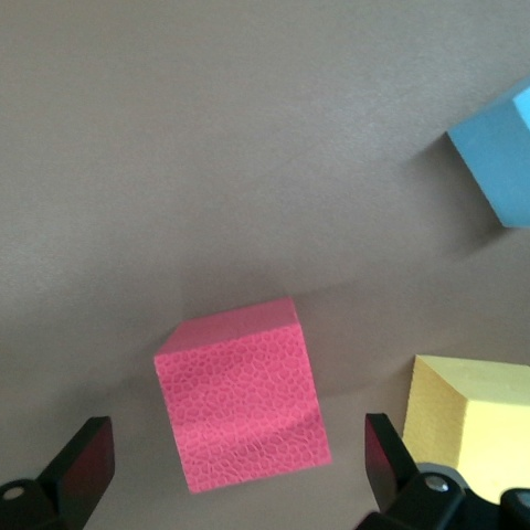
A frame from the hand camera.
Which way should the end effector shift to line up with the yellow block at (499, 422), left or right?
The yellow block at (499, 422)? right.
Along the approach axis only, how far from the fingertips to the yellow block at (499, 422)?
I'd say 0.9 centimeters.
